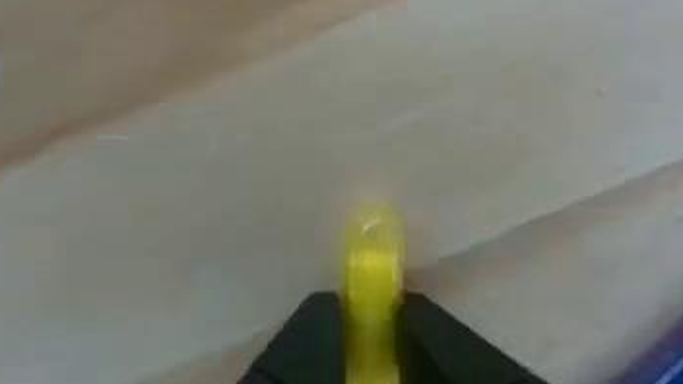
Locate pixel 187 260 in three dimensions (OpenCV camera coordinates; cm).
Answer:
(-2.4, 1.1, 9.7)

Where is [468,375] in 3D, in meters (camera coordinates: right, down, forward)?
(0.015, 0.022, 0.075)

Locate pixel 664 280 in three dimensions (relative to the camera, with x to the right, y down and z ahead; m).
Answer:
(0.057, 0.016, 0.113)

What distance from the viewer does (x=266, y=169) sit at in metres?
0.094

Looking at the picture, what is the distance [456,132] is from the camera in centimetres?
9.6

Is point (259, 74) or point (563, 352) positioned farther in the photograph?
point (563, 352)

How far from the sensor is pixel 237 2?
85mm

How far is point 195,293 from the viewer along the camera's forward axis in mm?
100

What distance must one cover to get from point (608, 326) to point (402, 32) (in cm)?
6.7

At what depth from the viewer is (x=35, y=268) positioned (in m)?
0.094

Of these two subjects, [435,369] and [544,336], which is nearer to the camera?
[435,369]

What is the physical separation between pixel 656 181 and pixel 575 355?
3.5 centimetres

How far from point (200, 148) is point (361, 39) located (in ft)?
0.091

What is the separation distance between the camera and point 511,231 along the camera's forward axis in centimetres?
10.4

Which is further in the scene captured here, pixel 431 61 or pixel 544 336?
pixel 544 336

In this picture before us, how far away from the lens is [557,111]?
9.8 cm

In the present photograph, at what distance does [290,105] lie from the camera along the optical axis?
0.299 feet

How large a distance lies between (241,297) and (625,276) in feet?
0.219

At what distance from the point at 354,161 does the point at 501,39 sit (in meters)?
0.028

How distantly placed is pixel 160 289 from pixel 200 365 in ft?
0.053

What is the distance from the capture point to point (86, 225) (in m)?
0.093
